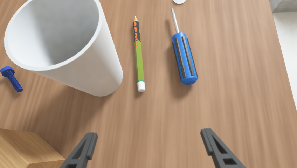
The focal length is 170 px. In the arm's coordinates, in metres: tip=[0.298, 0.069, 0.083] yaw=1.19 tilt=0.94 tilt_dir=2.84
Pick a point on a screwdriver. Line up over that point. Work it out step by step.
Screwdriver: at (183, 55)
Going straight down, the gripper lands at: (157, 138)
Offset right in the picture ≈ 0.039 m
Offset up in the picture ≈ 0.096 m
Picture right, in the arm's axes = (cos(yaw), sin(yaw)) = (cos(1.19), sin(1.19)) = (0.372, 0.928)
Picture up, in the arm's axes = (-sin(yaw), cos(yaw)) = (-0.928, 0.372)
Move = offset right × picture right + offset up × picture up = 0.039 × (0.372, 0.928) + 0.096 × (-0.928, 0.372) = (-0.075, 0.072) m
New position = tip + move = (0.298, 0.069) + (-0.075, 0.072) = (0.223, 0.141) m
Length of the move = √((-0.075)² + 0.072²) = 0.104 m
Lined up to begin with (within 0.02 m)? 0.104 ≥ 0.02, so no
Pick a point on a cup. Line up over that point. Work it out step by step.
Cup: at (62, 39)
Going straight down, the gripper lands at: (157, 138)
Offset right in the picture ≈ -0.097 m
Offset up in the picture ≈ 0.108 m
Picture right, in the arm's axes = (cos(yaw), sin(yaw)) = (cos(1.19), sin(1.19)) = (0.372, 0.928)
Picture up, in the arm's axes = (-sin(yaw), cos(yaw)) = (-0.928, 0.372)
Move = offset right × picture right + offset up × picture up = -0.097 × (0.372, 0.928) + 0.108 × (-0.928, 0.372) = (-0.136, -0.050) m
New position = tip + move = (0.298, 0.069) + (-0.136, -0.050) = (0.162, 0.019) m
Length of the move = √((-0.136)² + (-0.050)²) = 0.145 m
Lined up to begin with (within 0.02 m)? 0.145 ≥ 0.02, so no
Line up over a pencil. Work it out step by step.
Pencil: at (138, 56)
Going straight down, the gripper lands at: (157, 138)
Offset right in the picture ≈ -0.020 m
Offset up in the picture ≈ 0.108 m
Picture right, in the arm's axes = (cos(yaw), sin(yaw)) = (cos(1.19), sin(1.19)) = (0.372, 0.928)
Picture up, in the arm's axes = (-sin(yaw), cos(yaw)) = (-0.928, 0.372)
Move = offset right × picture right + offset up × picture up = -0.020 × (0.372, 0.928) + 0.108 × (-0.928, 0.372) = (-0.108, 0.022) m
New position = tip + move = (0.298, 0.069) + (-0.108, 0.022) = (0.190, 0.091) m
Length of the move = √((-0.108)² + 0.022²) = 0.110 m
Lined up to begin with (within 0.02 m)? 0.110 ≥ 0.02, so no
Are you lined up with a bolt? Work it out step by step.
Bolt: at (11, 77)
Going straight down, the gripper lands at: (157, 138)
Offset right in the picture ≈ -0.204 m
Offset up in the picture ≈ 0.091 m
Picture right, in the arm's axes = (cos(yaw), sin(yaw)) = (cos(1.19), sin(1.19)) = (0.372, 0.928)
Picture up, in the arm's axes = (-sin(yaw), cos(yaw)) = (-0.928, 0.372)
Move = offset right × picture right + offset up × picture up = -0.204 × (0.372, 0.928) + 0.091 × (-0.928, 0.372) = (-0.160, -0.155) m
New position = tip + move = (0.298, 0.069) + (-0.160, -0.155) = (0.138, -0.086) m
Length of the move = √((-0.160)² + (-0.155)²) = 0.223 m
Lined up (within 0.02 m)? 0.223 ≥ 0.02, so no
